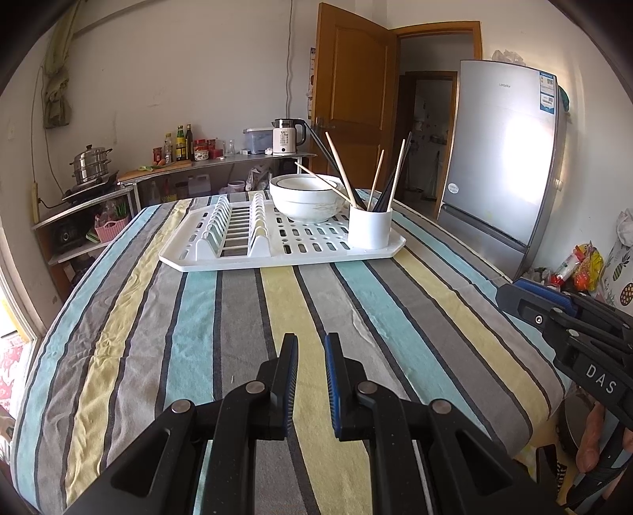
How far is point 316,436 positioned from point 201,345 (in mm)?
136

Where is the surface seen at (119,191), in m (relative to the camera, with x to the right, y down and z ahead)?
(-0.994, -0.441, 0.892)

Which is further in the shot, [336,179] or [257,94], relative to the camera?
[257,94]

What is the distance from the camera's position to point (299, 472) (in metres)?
0.12

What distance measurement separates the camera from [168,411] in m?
0.06

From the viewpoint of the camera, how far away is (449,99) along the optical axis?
225.4 centimetres

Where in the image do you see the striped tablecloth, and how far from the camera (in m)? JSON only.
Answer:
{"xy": [245, 317], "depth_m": 0.248}

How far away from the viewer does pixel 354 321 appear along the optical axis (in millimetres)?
252

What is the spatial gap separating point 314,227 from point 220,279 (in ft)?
0.70

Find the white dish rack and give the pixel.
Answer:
[276,247]

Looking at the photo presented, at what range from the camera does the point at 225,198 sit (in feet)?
1.62

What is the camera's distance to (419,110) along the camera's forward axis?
2.83m

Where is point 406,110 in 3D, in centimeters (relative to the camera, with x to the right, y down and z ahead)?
(127.1, -229.3, 260.2)

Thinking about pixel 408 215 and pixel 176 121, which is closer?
pixel 408 215

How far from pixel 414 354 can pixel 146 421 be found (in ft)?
0.81

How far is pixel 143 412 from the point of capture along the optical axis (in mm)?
139

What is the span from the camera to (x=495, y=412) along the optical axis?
15.0cm

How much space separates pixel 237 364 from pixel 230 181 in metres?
1.74

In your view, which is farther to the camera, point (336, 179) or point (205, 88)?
point (205, 88)
